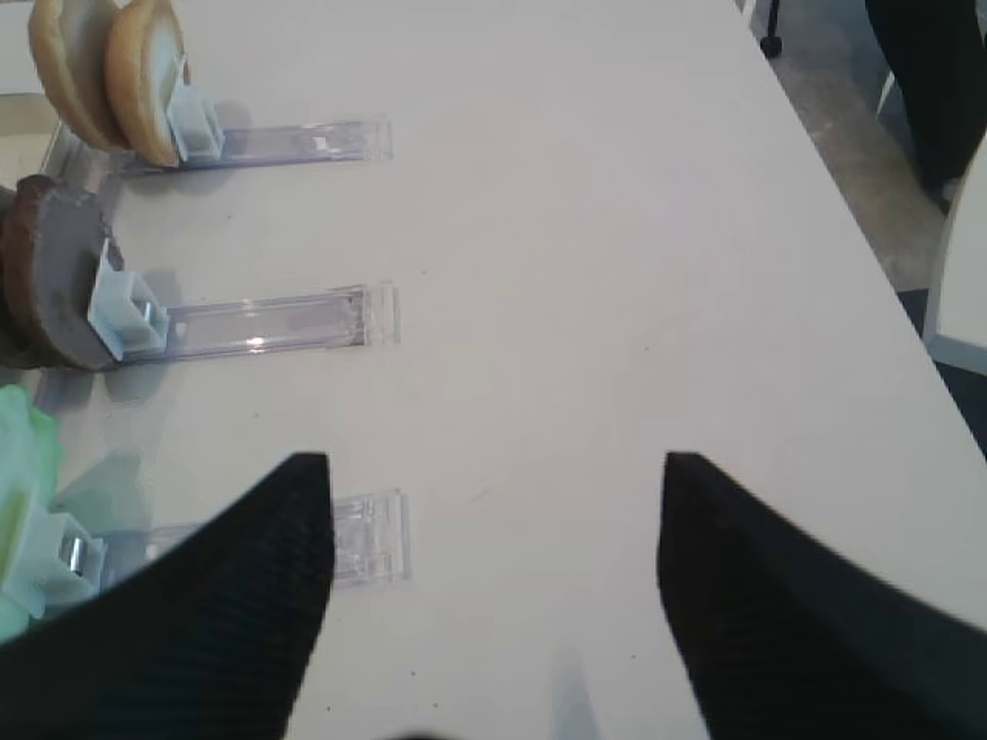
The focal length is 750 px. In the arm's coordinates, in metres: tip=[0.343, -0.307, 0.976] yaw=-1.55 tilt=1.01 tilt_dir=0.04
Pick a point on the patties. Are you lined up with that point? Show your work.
Patties: at (47, 293)
Going straight down, the gripper lands at: (507, 730)
Gap right in the picture ≈ -0.192 m
Gap up in the picture ≈ 0.156 m
Picture right, in the arm's axes = (cos(yaw), sin(yaw)) = (cos(-1.55), sin(-1.55)) = (0.021, -1.000)
Picture up, in the arm's axes = (-sin(yaw), cos(yaw)) = (1.000, 0.021)
Move = gap right × picture right + gap up × picture up = -0.192 × (0.021, -1.000) + 0.156 × (1.000, 0.021) = (0.152, 0.195) m
Target = tip + move = (0.343, -0.307) + (0.152, 0.195) = (0.495, -0.112) m
Distance to move = √(0.152² + 0.195²) = 0.247 m
Lined up (within 0.02 m)? 0.247 ≥ 0.02, so no
